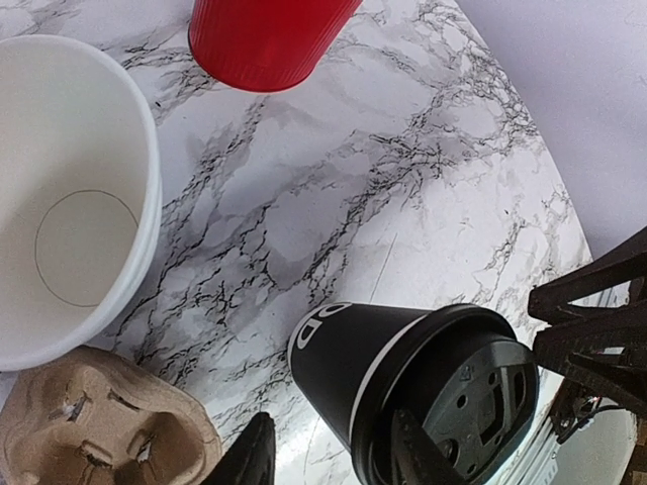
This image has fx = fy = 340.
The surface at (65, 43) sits 6.1 centimetres from the camera.
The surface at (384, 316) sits 14.1 centimetres from the camera.
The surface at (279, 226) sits 21.7 centimetres from the camera.
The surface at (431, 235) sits 27.3 centimetres from the camera.
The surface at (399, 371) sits 10.0 centimetres from the camera.
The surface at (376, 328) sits 13.3 centimetres from the camera.
